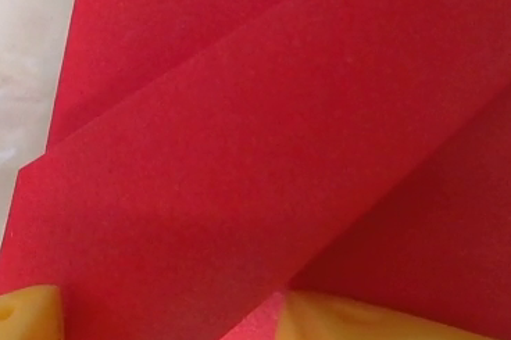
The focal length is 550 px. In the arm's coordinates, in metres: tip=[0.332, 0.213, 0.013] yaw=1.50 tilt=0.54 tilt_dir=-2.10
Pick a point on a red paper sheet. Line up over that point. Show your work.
Red paper sheet: pixel (179, 207)
Where the gripper would land: (179, 312)
Error right in the picture: about 0.002 m
Error up in the picture: about 0.020 m
Picture right, in the arm's axes = (cos(yaw), sin(yaw)) = (cos(1.50), sin(1.50)) = (0.071, 0.997)
Picture up, in the arm's axes = (-sin(yaw), cos(yaw)) = (-0.997, 0.071)
Move = error right * picture right + error up * picture up = 0.002 * (0.071, 0.997) + 0.020 * (-0.997, 0.071) = (-0.020, 0.003) m
New position = tip + move = (0.332, 0.213) + (-0.020, 0.003) = (0.312, 0.216) m
Length of the move = sqrt((-0.020)^2 + 0.003^2) = 0.02022 m
Lined up before moving (within 0.02 m)? 0.02022 >= 0.02, so no
